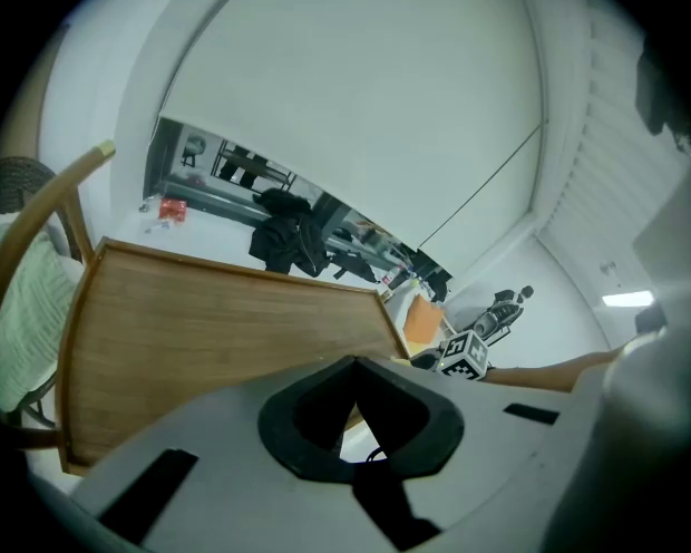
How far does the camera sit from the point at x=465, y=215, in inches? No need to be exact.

50

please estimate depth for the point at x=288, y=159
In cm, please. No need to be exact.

56

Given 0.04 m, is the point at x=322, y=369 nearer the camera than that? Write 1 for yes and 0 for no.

0

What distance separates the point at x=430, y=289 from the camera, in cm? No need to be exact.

221

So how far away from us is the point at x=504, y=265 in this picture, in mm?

2264

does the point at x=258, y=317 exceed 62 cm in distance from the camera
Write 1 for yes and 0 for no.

0

